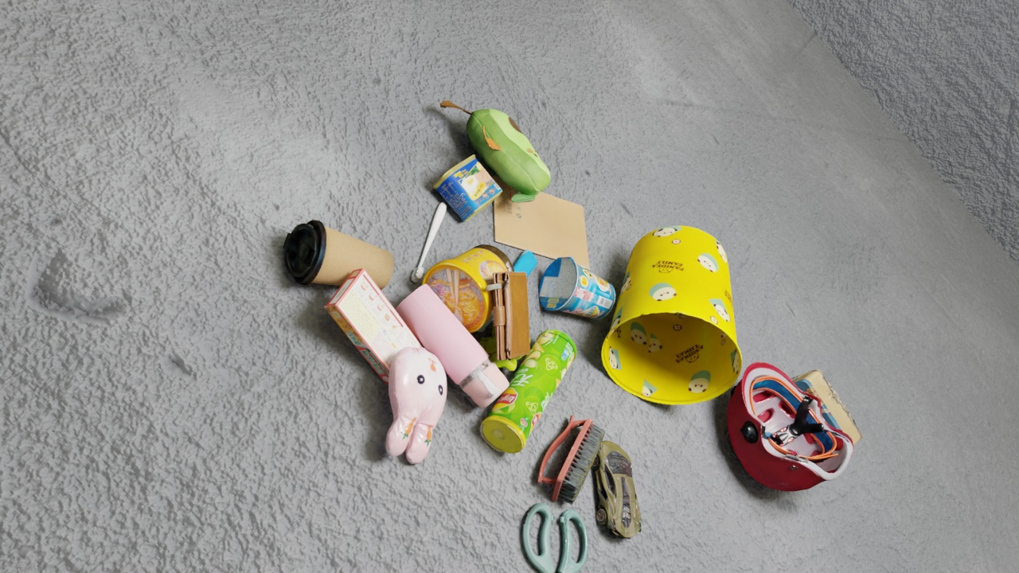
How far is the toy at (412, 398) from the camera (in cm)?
101.1
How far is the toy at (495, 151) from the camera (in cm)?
132.1
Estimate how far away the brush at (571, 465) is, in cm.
113.3
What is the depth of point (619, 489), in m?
1.14
